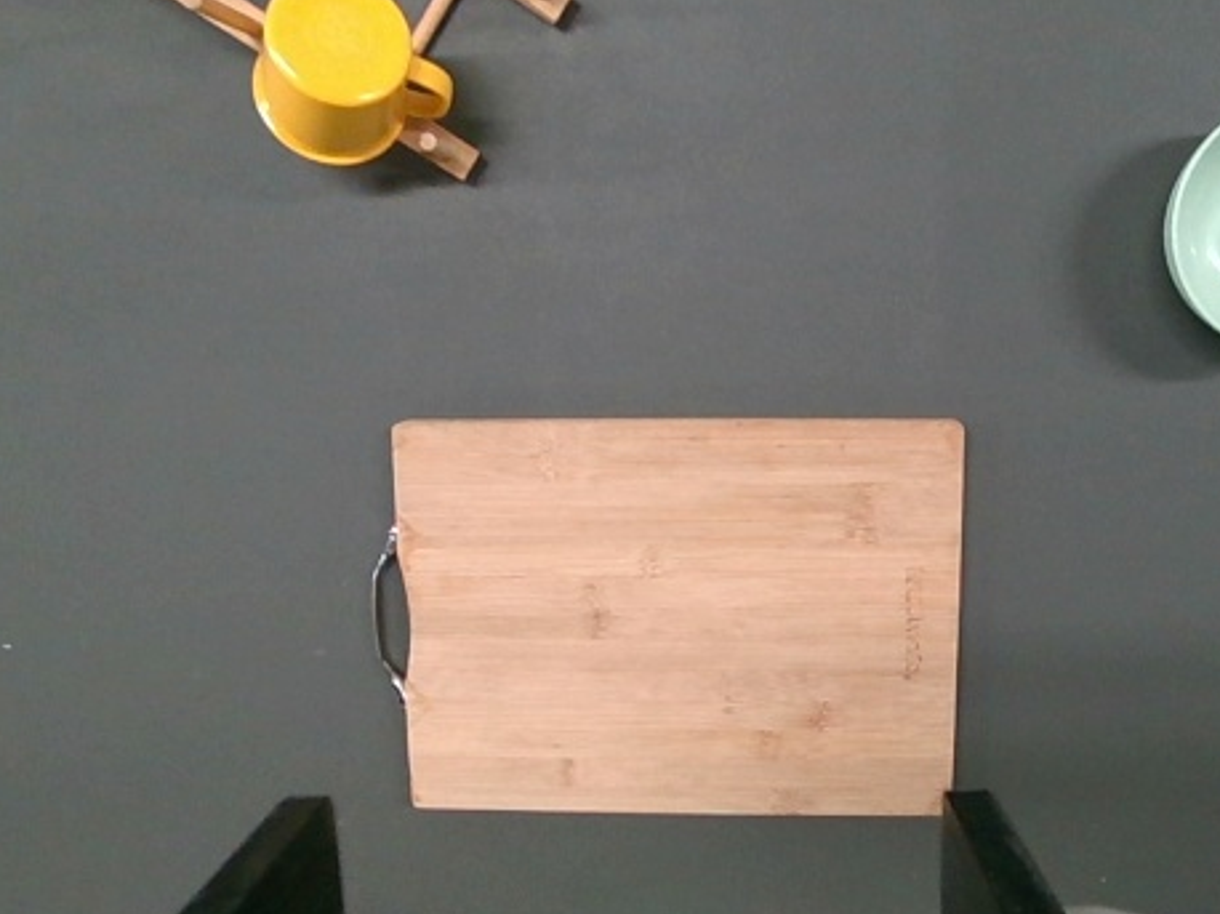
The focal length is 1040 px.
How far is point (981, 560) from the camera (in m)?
0.612
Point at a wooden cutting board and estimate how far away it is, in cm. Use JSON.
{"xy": [680, 616], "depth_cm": 61.3}
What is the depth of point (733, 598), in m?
0.609
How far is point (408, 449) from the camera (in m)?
0.605
